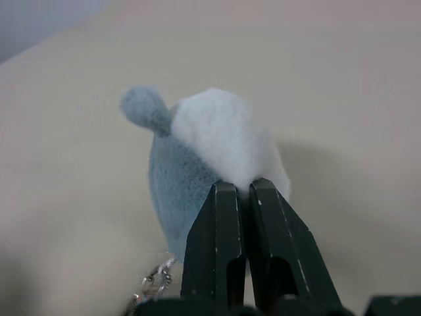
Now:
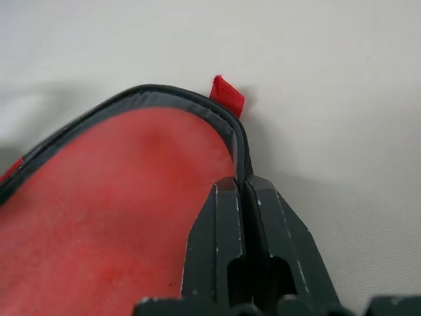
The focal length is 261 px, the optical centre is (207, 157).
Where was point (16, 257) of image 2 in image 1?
out of view
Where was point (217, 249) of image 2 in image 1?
on the gripper
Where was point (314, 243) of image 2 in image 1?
on the gripper
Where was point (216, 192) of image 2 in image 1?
on the gripper
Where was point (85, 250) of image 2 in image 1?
out of view
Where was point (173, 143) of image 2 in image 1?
out of view
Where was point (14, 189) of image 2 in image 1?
out of view
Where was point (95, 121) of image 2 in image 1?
out of view
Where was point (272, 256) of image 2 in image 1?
on the gripper
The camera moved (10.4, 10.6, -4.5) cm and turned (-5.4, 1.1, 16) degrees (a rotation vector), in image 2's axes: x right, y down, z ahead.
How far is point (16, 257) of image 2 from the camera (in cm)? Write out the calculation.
In image 1: out of view, so can't triangulate
Depth: about 13.9 cm
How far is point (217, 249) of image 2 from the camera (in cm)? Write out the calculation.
In image 1: it moves with the camera, so can't triangulate
Depth: about 6.0 cm
